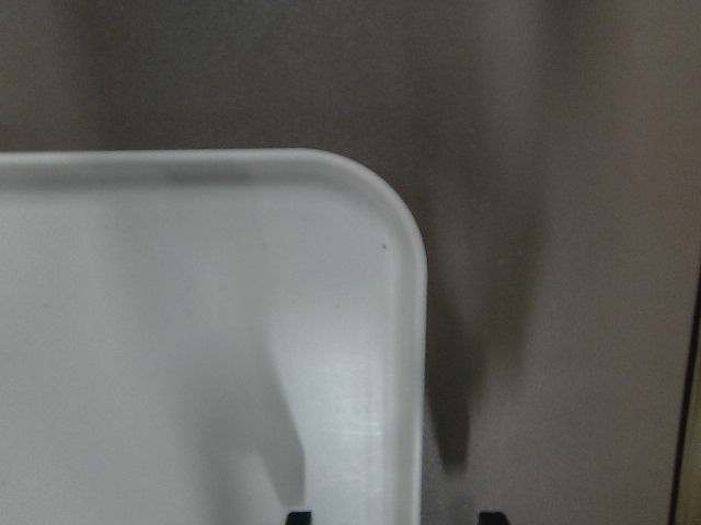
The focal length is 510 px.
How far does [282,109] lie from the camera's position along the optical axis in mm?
141

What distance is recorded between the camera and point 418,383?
0.162 metres

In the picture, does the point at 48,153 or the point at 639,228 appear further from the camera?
the point at 639,228

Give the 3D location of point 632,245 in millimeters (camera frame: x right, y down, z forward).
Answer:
(88, -5, 159)

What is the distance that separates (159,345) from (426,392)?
0.277 ft

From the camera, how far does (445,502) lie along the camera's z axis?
6.81 inches

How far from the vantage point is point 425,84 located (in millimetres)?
143

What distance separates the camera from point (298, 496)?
167 mm

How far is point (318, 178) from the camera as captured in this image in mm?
145

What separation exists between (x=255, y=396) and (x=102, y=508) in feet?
0.203

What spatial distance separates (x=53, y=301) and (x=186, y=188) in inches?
2.01

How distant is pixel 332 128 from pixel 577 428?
12.8cm

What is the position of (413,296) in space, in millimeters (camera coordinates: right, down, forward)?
(19, 11, 156)

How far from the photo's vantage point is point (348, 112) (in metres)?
0.142

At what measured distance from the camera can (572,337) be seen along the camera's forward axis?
0.538 ft

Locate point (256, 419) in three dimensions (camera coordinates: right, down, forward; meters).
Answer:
(-0.030, 0.050, 0.160)

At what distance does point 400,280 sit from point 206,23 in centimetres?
8.9

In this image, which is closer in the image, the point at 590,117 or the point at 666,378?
the point at 590,117

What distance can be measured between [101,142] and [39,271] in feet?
0.135

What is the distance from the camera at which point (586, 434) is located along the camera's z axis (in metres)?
0.172
